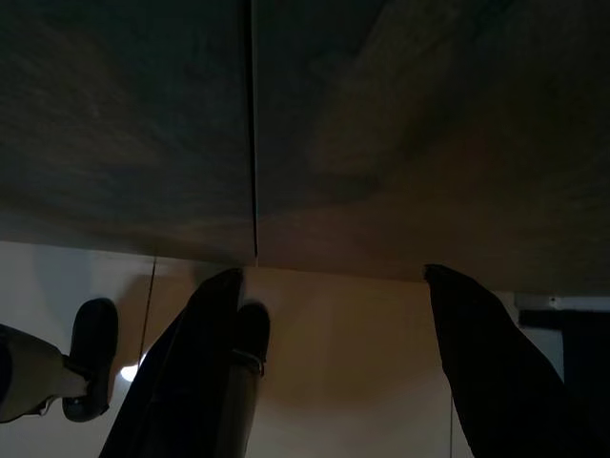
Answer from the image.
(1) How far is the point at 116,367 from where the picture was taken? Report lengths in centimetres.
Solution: 65.7 cm
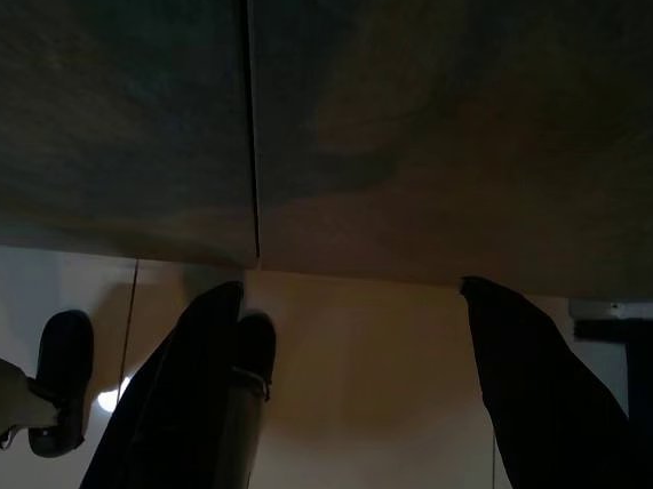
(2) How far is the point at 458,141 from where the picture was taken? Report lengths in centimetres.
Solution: 14.9 cm
